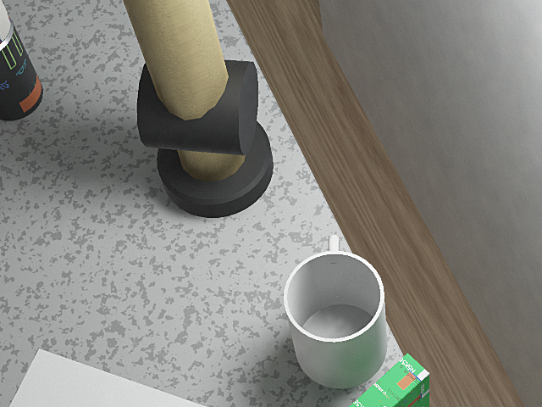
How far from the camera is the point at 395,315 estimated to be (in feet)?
6.59

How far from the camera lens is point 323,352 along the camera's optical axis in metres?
1.06

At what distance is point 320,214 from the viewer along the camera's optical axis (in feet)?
4.02

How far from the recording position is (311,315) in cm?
116.5

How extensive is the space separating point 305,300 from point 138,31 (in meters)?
0.30

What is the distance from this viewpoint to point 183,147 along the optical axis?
1.15m

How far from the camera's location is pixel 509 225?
5.251ft

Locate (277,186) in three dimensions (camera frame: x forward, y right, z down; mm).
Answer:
(1248, 7, -18)

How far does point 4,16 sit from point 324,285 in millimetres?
422

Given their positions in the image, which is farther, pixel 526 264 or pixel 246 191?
pixel 526 264

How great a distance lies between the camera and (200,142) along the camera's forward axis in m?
1.13

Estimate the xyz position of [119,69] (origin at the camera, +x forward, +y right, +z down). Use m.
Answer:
(1.346, -0.169, -0.150)

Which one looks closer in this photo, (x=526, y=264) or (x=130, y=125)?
(x=130, y=125)

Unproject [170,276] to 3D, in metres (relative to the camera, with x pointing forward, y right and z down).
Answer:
(1.209, -0.101, 0.073)

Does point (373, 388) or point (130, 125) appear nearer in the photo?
point (373, 388)

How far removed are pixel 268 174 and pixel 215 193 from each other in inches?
2.37

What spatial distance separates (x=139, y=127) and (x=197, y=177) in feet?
0.35

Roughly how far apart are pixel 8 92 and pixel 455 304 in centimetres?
97.5

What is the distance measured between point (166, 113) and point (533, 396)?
944mm

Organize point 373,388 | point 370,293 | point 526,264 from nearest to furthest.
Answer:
point 373,388, point 370,293, point 526,264

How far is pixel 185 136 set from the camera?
113.3 centimetres

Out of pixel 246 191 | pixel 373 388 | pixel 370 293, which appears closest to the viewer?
pixel 373 388

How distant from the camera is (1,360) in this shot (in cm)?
118.3
